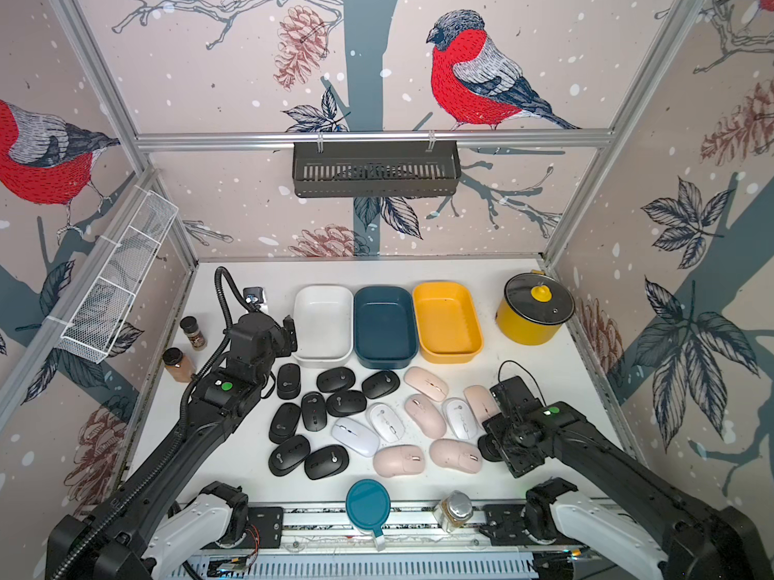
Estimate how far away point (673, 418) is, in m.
0.78
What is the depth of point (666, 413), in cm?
79.7
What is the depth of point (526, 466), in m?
0.73
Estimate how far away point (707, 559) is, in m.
0.39
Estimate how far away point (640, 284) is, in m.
0.83
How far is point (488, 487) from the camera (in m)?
0.79
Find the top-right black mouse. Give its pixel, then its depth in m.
(383, 383), 0.921 m
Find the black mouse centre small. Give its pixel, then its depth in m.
(315, 415), 0.872 m
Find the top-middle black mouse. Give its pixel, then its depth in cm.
(337, 378), 93.2 cm
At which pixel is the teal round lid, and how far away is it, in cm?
(368, 502), 70.6 cm
